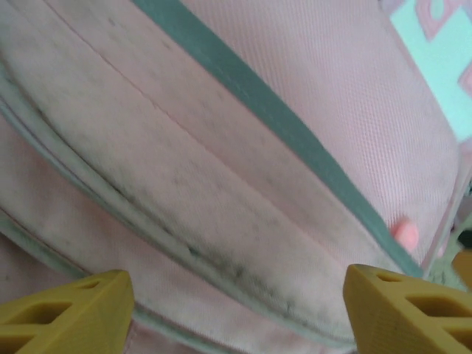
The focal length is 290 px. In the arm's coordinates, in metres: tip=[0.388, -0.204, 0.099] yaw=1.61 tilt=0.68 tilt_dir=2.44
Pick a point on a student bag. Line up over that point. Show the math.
Student bag: at (243, 147)
Going straight down, the gripper lands at: (224, 273)
Offset right in the image: about 0.006 m
Offset up in the image: about 0.045 m
Image right, in the arm's axes = (cos(yaw), sin(yaw)) = (cos(1.61), sin(1.61)) = (-0.039, 0.999)
Image up, in the arm's axes = (-sin(yaw), cos(yaw)) = (-0.999, -0.039)
Move = offset right * image right + offset up * image up = 0.006 * (-0.039, 0.999) + 0.045 * (-0.999, -0.039) = (-0.045, 0.004) m
New position = tip + move = (0.388, -0.204) + (-0.045, 0.004) = (0.343, -0.200) m
Distance to move = sqrt((-0.045)^2 + 0.004^2) = 0.045 m
Already lined up (within 0.02 m)? 0.045 >= 0.02, so no
